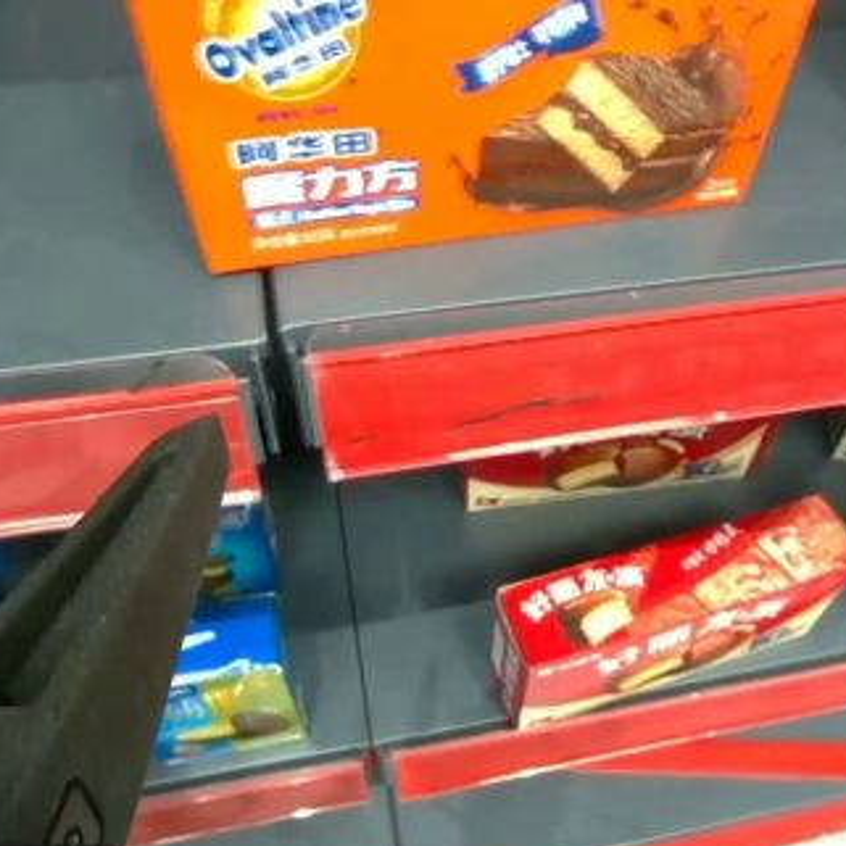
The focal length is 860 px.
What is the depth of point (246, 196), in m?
0.239
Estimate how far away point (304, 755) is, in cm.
56.7
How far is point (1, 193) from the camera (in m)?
0.286
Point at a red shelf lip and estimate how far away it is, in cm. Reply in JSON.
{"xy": [444, 399], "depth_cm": 26.1}
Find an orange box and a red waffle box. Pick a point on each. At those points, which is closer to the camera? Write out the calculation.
Orange box: at (404, 122), depth ≈ 23.2 cm
Red waffle box: at (644, 615), depth ≈ 53.7 cm
Compare the depths: 23.2 < 53.7
Answer: orange box
